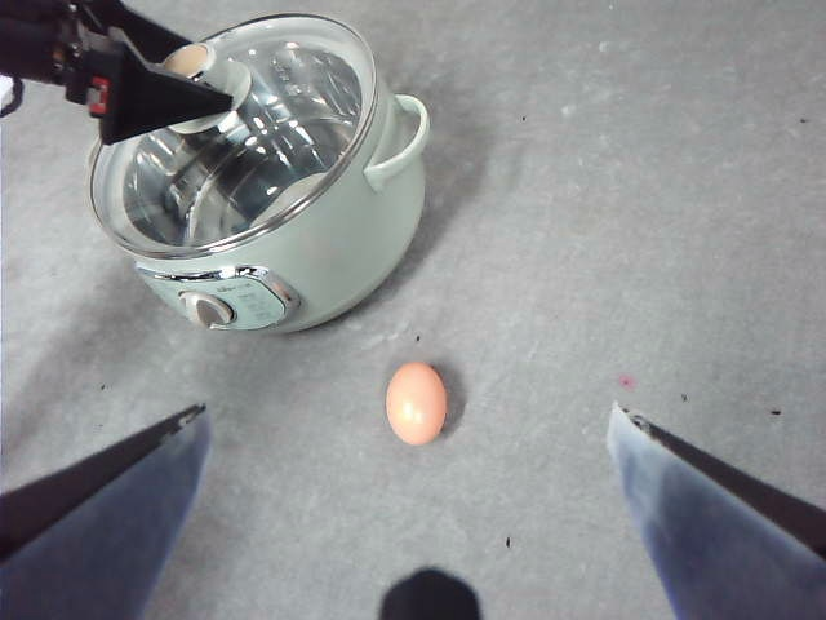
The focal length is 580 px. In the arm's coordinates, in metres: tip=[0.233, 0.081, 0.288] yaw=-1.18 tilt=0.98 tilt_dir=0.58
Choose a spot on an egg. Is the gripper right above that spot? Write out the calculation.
Egg: pixel (416, 404)
Going straight down, the gripper lands at: (538, 592)
Offset right in the image ≈ -0.066 m
Offset up in the image ≈ 0.110 m
Image right, in the arm's axes = (cos(yaw), sin(yaw)) = (cos(-1.18), sin(-1.18)) = (0.381, -0.925)
Image up, in the arm's axes = (-sin(yaw), cos(yaw)) = (0.925, 0.381)
Move = offset right × image right + offset up × image up = -0.066 × (0.381, -0.925) + 0.110 × (0.925, 0.381) = (0.077, 0.103) m
Goal = tip + move = (0.233, 0.081) + (0.077, 0.103) = (0.310, 0.184) m
Distance to move = √(0.077² + 0.103²) = 0.129 m
Lined up (within 0.02 m)? 0.129 ≥ 0.02, so no
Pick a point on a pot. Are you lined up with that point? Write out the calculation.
Pot: pixel (276, 168)
Going straight down, the gripper lands at: (538, 592)
Offset right in the image ≈ -0.193 m
Offset up in the image ≈ 0.346 m
Image right, in the arm's axes = (cos(yaw), sin(yaw)) = (cos(-1.18), sin(-1.18)) = (0.381, -0.925)
Image up, in the arm's axes = (-sin(yaw), cos(yaw)) = (0.925, 0.381)
Move = offset right × image right + offset up × image up = -0.193 × (0.381, -0.925) + 0.346 × (0.925, 0.381) = (0.247, 0.310) m
Goal = tip + move = (0.233, 0.081) + (0.247, 0.310) = (0.480, 0.391) m
Distance to move = √(0.247² + 0.310²) = 0.396 m
Lined up (within 0.02 m)? 0.396 ≥ 0.02, so no
